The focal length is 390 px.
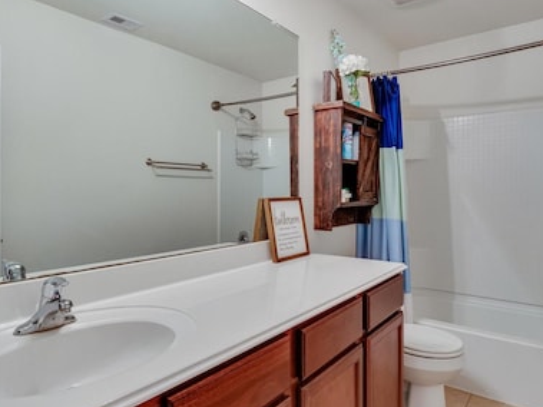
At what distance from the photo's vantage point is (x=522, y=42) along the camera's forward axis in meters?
2.79

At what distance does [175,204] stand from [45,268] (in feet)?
1.63

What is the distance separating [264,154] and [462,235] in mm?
1989

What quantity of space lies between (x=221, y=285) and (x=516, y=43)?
8.98 feet

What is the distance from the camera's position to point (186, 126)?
1.43 meters

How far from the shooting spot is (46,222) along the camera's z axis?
41.1 inches

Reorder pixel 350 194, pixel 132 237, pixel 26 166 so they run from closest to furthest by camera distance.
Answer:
pixel 26 166, pixel 132 237, pixel 350 194

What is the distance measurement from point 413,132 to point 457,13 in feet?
2.91

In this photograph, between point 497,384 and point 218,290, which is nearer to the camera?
point 218,290

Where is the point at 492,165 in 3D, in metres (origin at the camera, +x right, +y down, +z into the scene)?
(1.58, -0.28, 2.95)

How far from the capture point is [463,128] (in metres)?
3.04

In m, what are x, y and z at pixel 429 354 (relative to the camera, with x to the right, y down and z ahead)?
(0.75, 0.73, 1.95)

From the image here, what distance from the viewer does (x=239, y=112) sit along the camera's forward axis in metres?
1.65

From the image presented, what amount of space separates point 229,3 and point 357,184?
1170 millimetres

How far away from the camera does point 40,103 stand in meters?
1.03

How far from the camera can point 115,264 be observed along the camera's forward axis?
1179mm

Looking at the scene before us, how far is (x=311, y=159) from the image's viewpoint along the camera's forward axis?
2068 mm

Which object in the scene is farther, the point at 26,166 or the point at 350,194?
the point at 350,194

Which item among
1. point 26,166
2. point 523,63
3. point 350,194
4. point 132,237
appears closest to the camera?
point 26,166

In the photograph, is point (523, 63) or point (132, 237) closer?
point (132, 237)

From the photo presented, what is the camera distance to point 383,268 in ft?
5.49

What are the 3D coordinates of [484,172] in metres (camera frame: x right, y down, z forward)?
(1.55, -0.23, 2.97)

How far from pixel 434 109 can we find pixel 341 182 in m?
1.55
